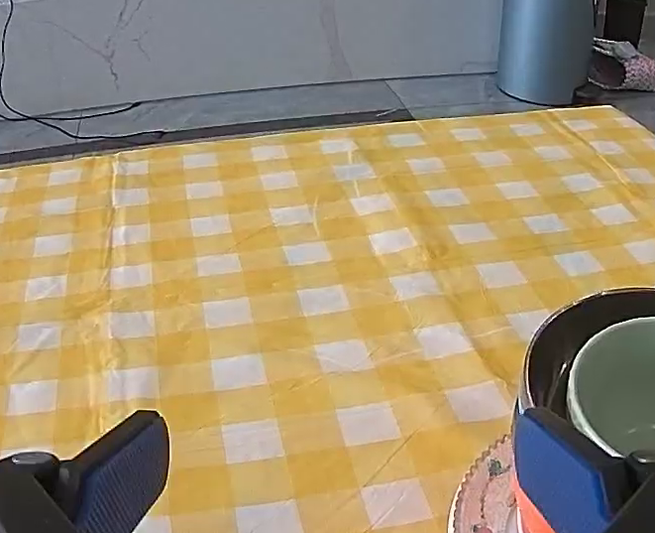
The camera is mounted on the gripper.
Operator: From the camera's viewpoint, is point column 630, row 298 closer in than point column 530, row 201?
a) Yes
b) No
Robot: a
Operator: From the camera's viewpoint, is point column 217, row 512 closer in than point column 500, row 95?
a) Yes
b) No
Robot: a
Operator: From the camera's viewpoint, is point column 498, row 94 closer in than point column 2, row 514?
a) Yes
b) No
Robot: b
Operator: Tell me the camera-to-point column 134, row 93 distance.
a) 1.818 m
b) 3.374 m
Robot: a
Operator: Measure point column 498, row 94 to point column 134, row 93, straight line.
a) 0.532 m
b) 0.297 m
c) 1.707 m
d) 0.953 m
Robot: d
